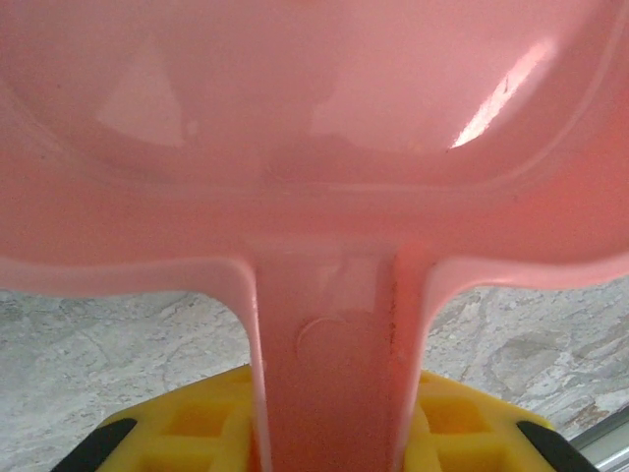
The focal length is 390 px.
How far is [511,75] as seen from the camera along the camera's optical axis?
8.8 centimetres

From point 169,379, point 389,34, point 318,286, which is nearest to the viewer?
point 318,286

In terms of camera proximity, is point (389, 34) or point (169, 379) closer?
point (389, 34)

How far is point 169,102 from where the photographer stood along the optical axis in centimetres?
8.2

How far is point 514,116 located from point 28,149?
10.8 cm

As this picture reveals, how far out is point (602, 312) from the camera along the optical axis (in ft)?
0.46

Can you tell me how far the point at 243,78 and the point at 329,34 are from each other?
0.066 ft

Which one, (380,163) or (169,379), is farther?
(169,379)

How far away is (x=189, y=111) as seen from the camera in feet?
0.27

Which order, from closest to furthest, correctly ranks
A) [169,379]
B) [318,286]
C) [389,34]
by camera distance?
[318,286] < [389,34] < [169,379]

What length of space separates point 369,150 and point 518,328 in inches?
3.68

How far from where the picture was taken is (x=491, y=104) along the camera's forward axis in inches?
3.54

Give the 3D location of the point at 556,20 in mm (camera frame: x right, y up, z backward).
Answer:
(52, 47, -84)

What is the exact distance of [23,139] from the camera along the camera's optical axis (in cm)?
7.9

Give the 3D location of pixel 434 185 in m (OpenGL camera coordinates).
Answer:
(0.028, 0.012, -0.093)

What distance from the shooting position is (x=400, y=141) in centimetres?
9.0

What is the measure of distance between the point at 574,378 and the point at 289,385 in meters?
0.15

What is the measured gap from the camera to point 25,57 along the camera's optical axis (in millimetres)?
76

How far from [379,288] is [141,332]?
0.297 feet

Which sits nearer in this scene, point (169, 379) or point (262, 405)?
point (262, 405)

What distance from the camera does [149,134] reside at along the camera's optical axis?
8.4cm

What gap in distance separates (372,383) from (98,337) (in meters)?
0.10

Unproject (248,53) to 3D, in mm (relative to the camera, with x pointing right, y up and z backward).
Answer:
(-15, 38, -79)
